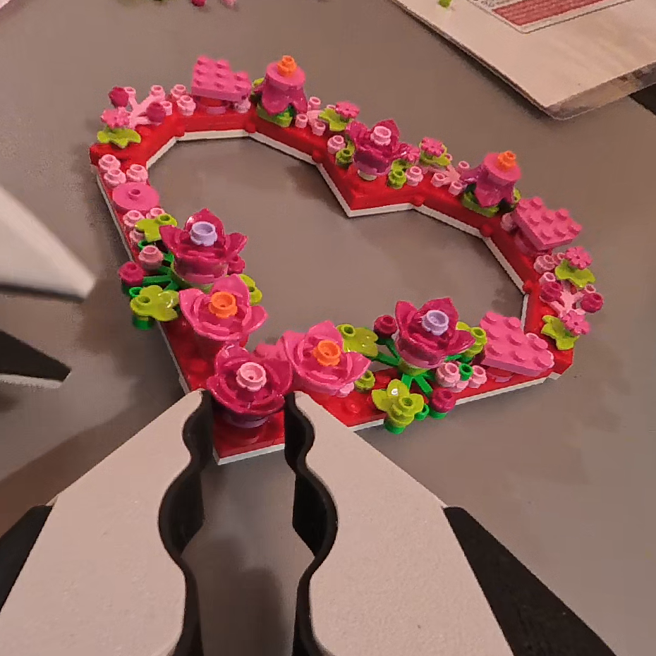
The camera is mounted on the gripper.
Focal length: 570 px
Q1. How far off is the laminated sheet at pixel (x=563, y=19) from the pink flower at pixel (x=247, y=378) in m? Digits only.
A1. 0.36

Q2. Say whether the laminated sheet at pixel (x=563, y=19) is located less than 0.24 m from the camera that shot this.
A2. No.

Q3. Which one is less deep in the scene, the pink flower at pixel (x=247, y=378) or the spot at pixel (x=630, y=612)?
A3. pink flower at pixel (x=247, y=378)

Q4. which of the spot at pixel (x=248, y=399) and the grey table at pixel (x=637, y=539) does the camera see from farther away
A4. grey table at pixel (x=637, y=539)

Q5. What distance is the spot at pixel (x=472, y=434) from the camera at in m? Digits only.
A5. 0.20

